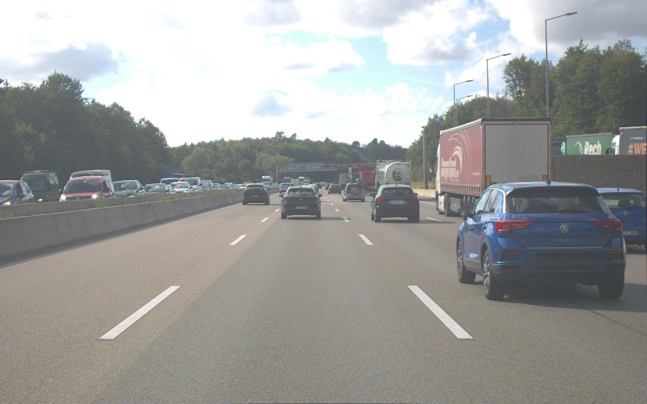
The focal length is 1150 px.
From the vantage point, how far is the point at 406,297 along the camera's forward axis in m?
15.5

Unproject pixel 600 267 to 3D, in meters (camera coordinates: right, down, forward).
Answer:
(3.17, 0.79, 13.14)

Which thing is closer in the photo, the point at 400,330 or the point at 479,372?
the point at 479,372

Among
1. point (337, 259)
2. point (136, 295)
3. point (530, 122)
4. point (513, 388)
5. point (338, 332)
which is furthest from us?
point (530, 122)

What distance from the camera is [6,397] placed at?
8.25m

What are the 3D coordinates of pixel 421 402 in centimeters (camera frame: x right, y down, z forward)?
(70, 142, 807)

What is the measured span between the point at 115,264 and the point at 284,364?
12.7 metres

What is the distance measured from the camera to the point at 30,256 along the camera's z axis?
2441 centimetres

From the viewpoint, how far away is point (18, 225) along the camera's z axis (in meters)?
24.6

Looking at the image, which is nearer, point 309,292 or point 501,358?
point 501,358

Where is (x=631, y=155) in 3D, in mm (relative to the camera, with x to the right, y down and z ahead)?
(17823, -2421, 66318)

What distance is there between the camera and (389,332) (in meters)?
11.8

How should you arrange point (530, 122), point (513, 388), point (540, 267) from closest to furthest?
point (513, 388) → point (540, 267) → point (530, 122)

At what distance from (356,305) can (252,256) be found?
999 centimetres

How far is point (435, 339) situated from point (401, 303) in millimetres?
3400

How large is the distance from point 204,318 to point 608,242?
4688 mm

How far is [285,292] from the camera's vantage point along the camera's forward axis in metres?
16.3

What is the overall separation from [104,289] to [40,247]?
9.40 metres

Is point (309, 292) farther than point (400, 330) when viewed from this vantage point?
Yes

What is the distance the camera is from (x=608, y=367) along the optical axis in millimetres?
9598

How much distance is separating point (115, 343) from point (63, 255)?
14.0m

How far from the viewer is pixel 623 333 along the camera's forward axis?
11.9 meters

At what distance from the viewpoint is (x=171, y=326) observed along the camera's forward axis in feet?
40.8
